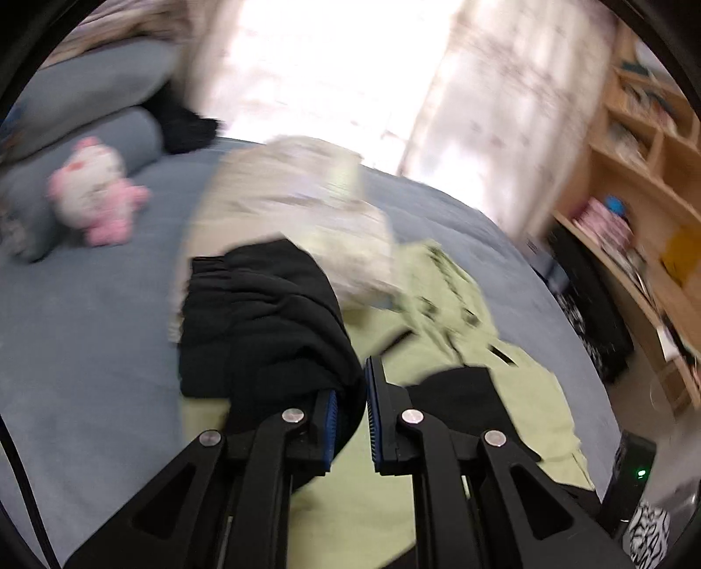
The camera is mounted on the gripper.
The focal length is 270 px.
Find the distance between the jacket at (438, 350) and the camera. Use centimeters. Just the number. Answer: 38.3
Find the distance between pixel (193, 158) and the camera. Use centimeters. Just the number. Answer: 65.0
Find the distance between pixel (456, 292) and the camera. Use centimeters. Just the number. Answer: 51.5
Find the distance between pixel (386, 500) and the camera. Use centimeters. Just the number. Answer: 19.7
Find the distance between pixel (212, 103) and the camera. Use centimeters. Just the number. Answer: 81.8
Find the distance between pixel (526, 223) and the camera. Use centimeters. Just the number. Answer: 117.2
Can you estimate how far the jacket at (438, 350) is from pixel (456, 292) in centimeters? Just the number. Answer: 17.9
